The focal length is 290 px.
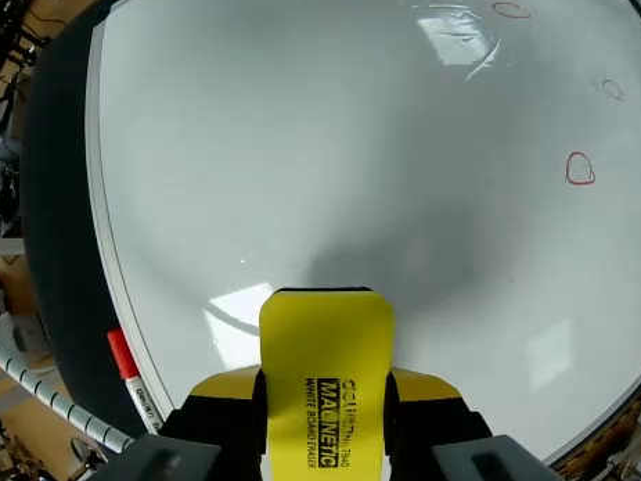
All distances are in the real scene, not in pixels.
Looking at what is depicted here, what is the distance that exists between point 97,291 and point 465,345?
10.24 inches

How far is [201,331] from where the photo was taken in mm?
165

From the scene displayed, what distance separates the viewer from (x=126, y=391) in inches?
6.58

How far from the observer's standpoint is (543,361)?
0.157 metres

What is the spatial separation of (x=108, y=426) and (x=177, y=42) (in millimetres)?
328

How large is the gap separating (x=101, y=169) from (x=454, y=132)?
9.78 inches

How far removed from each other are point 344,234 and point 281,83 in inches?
4.07

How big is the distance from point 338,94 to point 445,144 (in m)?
0.072

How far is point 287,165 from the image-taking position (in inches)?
6.47

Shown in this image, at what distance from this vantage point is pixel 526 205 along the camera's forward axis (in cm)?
15.8

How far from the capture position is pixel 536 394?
0.514 ft

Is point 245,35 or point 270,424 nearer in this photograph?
point 270,424

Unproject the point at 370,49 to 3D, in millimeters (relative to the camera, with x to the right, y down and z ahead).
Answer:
(33, -128, 163)

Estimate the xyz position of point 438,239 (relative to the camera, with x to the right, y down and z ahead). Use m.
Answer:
(0.069, -0.001, 0.161)

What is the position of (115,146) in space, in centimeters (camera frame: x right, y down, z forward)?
(-15.2, -7.0, 16.9)

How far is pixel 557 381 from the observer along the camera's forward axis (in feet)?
0.511

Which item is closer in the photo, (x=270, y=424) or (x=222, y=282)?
(x=270, y=424)

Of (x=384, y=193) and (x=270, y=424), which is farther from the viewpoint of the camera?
(x=384, y=193)

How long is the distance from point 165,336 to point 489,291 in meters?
0.211

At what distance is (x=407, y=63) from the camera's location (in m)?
0.162

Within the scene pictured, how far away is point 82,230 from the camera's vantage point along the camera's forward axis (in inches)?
6.69
